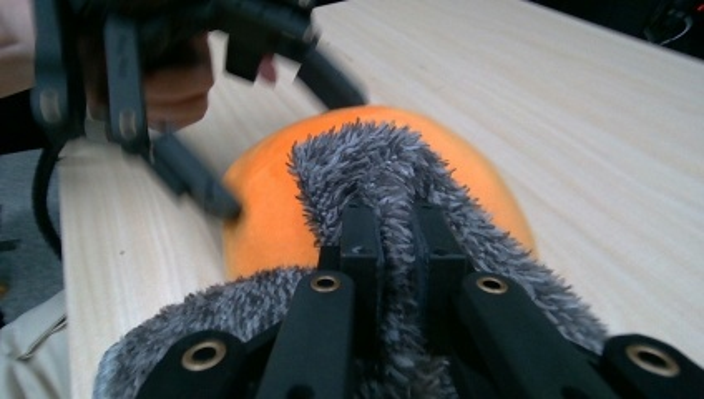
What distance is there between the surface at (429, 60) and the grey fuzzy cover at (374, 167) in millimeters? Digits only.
333
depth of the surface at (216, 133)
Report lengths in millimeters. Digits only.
309
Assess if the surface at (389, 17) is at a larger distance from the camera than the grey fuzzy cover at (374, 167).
yes
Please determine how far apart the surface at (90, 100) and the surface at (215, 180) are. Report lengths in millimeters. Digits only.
54
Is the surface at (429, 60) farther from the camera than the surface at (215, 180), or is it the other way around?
surface at (429, 60)
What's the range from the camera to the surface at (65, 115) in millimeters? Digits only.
120
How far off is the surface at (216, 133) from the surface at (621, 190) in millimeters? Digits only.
317
